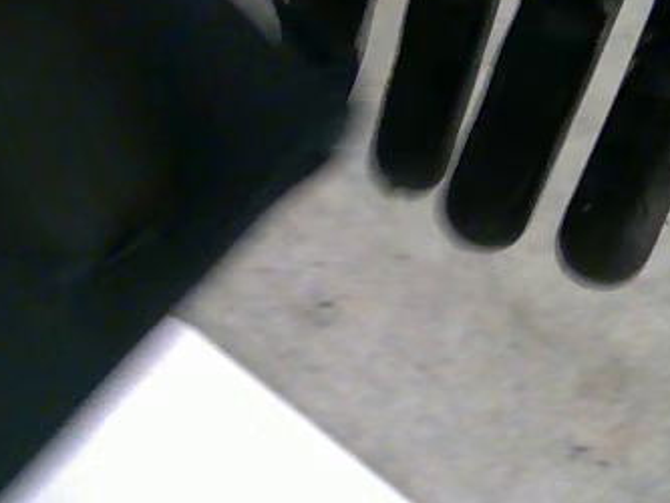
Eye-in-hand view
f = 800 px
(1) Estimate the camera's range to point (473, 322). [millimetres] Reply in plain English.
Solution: The range from the camera to point (473, 322) is 539 mm.
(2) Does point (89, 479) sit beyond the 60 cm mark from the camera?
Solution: No
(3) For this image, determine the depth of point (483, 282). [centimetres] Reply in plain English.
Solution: The distance from the camera to point (483, 282) is 53.3 cm.
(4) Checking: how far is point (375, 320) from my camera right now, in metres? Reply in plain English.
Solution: Relative to the camera, point (375, 320) sits at a depth of 0.558 m.
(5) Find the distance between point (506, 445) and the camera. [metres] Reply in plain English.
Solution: Looking through the camera, point (506, 445) is about 0.544 m away.
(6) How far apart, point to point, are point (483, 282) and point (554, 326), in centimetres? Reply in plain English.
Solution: The distance from point (483, 282) to point (554, 326) is 5.5 cm.
